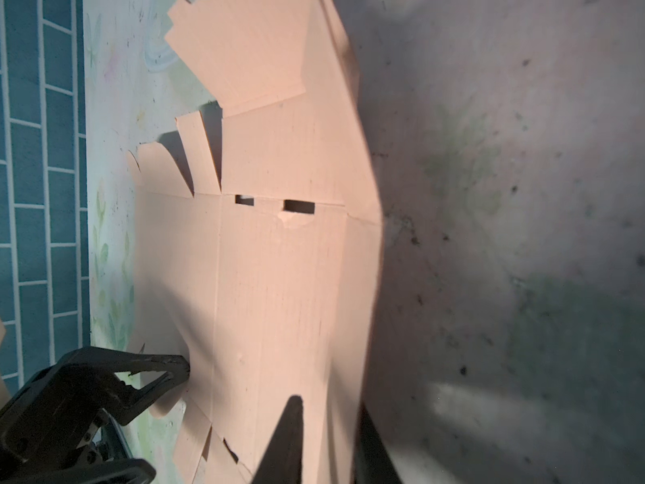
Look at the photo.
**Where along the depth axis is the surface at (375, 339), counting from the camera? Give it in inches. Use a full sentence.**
From where the picture was taken, the surface at (375, 339) is about 4.0 in away.

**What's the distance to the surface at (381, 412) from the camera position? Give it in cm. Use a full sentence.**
Looking through the camera, the surface at (381, 412) is about 10.1 cm away.

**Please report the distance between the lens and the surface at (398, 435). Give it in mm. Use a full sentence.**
The estimated depth of the surface at (398, 435) from the camera is 96 mm.

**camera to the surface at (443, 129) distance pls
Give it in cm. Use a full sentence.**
From the viewpoint of this photo, the surface at (443, 129) is 8.6 cm away.

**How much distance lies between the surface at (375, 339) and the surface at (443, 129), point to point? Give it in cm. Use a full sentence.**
From the surface at (375, 339) to the surface at (443, 129) it is 7.1 cm.

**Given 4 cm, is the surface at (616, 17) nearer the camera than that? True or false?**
False.

